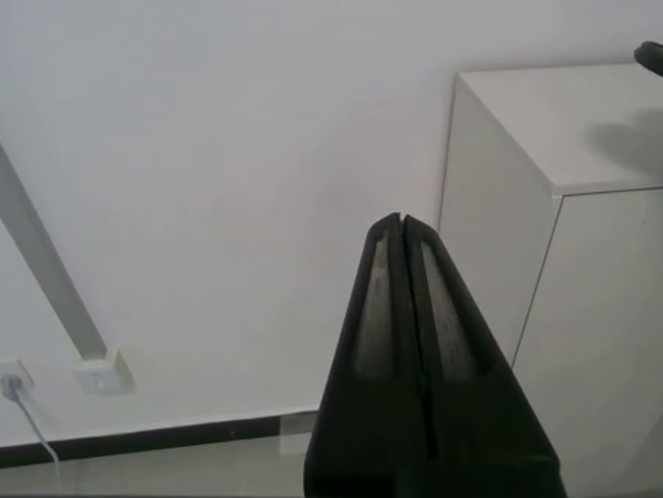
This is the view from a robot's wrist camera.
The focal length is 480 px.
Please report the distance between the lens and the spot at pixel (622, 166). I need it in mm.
344 mm.
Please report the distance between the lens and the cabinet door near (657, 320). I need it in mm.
437 mm.
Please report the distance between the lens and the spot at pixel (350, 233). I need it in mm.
672 mm.
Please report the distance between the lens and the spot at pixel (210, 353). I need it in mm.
802 mm.
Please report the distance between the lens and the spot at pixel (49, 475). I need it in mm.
931 mm.
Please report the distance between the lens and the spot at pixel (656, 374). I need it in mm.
509 mm.
